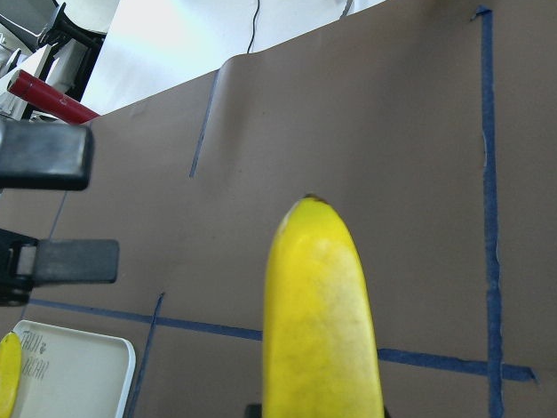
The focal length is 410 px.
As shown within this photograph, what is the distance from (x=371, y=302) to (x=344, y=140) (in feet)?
0.594

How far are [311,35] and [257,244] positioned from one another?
0.294 metres

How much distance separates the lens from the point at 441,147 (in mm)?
379

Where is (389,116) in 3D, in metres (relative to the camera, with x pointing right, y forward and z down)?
(0.116, 0.428, -0.097)

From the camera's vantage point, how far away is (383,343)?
347 millimetres

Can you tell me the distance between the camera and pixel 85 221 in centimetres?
75.5

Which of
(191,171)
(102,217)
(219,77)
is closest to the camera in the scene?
(191,171)

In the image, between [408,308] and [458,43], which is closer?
[408,308]

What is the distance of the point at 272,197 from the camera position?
488 mm

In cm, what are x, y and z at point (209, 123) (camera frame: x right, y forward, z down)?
(-10.6, 62.6, -13.1)

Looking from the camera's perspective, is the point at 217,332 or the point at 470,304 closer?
the point at 470,304

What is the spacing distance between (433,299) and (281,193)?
21.3cm

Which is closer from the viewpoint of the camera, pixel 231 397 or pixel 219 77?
pixel 231 397

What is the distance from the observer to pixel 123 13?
1352mm

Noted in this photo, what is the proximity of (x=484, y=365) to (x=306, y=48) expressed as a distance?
42.7cm

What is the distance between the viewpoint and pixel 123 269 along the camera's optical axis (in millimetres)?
622

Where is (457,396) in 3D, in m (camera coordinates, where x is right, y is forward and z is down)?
(0.131, 0.300, 0.137)

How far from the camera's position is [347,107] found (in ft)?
1.532

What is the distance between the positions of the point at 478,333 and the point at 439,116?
0.201m

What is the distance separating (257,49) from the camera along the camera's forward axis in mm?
800

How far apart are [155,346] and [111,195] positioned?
0.325m

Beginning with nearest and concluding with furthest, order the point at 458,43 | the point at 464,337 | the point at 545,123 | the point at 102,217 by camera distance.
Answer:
the point at 464,337, the point at 545,123, the point at 458,43, the point at 102,217

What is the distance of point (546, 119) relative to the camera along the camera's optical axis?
1.091ft
